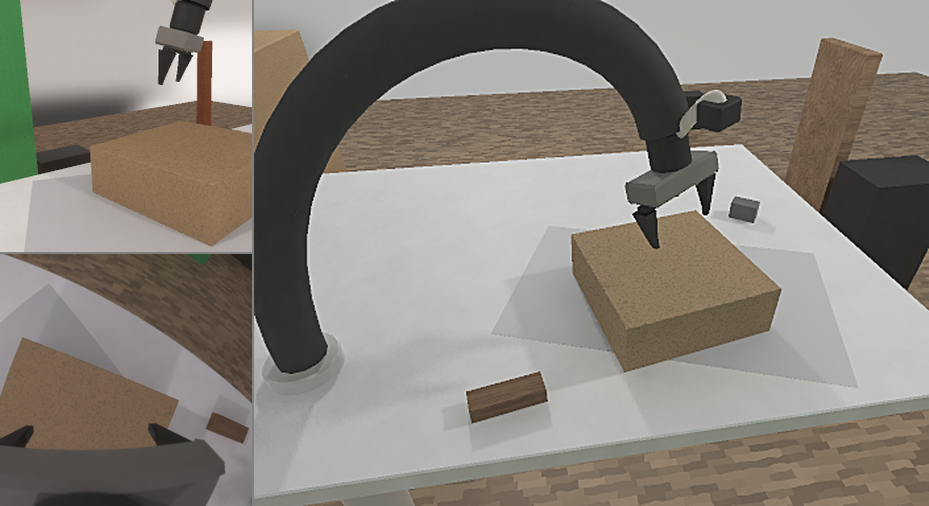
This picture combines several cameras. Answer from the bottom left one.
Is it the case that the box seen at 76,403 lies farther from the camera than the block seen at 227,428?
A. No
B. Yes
A. No
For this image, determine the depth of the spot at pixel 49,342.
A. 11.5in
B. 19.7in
A. 11.5in
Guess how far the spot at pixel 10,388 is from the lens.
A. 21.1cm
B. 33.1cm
A. 21.1cm
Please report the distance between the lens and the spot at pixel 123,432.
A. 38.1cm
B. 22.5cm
B. 22.5cm
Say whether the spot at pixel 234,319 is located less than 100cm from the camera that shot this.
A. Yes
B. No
B. No
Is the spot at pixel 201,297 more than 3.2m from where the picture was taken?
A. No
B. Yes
A. No
